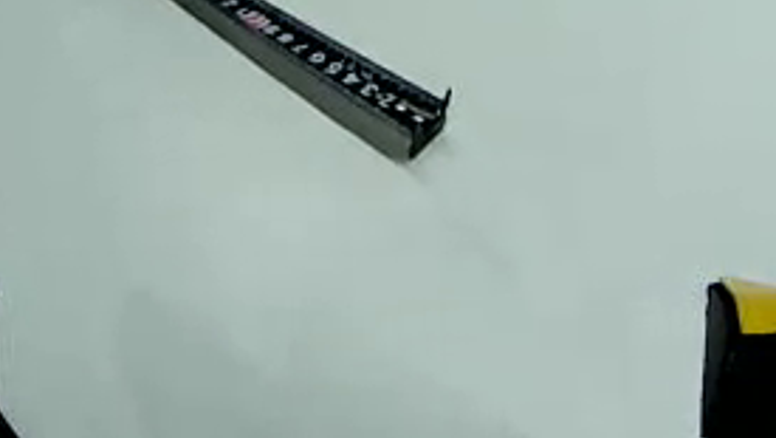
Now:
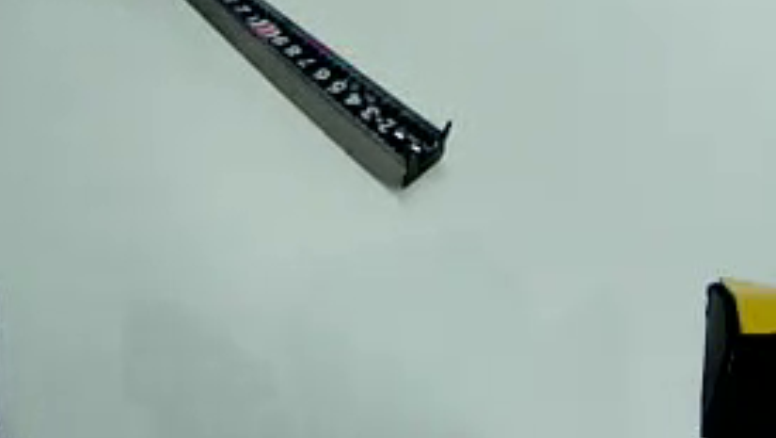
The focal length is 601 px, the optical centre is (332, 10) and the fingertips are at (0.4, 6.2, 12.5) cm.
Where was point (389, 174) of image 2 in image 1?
[394, 147]
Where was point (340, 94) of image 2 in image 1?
[337, 75]
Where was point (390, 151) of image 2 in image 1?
[394, 124]
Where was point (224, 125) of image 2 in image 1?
[223, 117]
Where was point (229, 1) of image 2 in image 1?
out of view
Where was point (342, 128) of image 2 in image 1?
[343, 107]
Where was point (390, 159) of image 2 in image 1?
[395, 132]
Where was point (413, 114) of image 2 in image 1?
[412, 87]
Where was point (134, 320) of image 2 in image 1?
[130, 311]
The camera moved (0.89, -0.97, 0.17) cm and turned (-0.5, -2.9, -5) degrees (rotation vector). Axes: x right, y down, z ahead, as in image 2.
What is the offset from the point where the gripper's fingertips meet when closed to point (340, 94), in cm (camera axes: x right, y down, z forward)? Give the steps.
In image 1: (337, 75)
Lens distortion: small
Corrected for the turn = (337, 75) rotated by (0.5, 2.9, 5) degrees = (362, 71)
Shift in y = 71 - 94 = -23 px
Pixels from centre = 71 - 10 = 61 px
Depth = (focal length * move down - pixels from centre * move ahead) / shift = (601 * (-0.97) - 61 * 0.17) / (-23) = (-582.97 - 10.37) / (-23) = -593.34 / (-23) = 25.8 cm
Right of the camera = (x - centre x) * depth / focal length = (340 - 332) * 25.8 / 601 = 0.3 cm
Down from the camera = (y - centre y) * depth / focal length = (94 - 10) * 25.8 / 601 = 3.6 cm
From the fingertips = (right, down, depth) - fingertips = (0.3, 3.6, 25.8) - (0.4, 6.2, 12.5) = (-0.1, -2.6, 13.3) cm
Would the fingertips close on that exact spot? no
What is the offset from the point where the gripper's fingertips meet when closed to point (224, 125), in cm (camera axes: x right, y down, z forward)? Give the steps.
In image 1: (223, 117)
Lens distortion: small
Corrected for the turn = (223, 117) rotated by (0.5, 2.9, 5) degrees = (246, 102)
Shift in y = 102 - 125 = -23 px
Pixels from centre = 102 - 10 = 92 px
Depth = (focal length * move down - pixels from centre * move ahead) / shift = (601 * (-0.97) - 92 * 0.17) / (-23) = (-582.97 - 15.64) / (-23) = -598.61 / (-23) = 26.0 cm
Right of the camera ≈ -4.8 cm
Down from the camera ≈ 5.1 cm
From the fingertips = (right, down, depth) - fingertips = (-4.8, 5.1, 26.0) - (0.4, 6.2, 12.5) = (-5.2, -1.1, 13.5) cm
Would the fingertips close on that exact spot? no
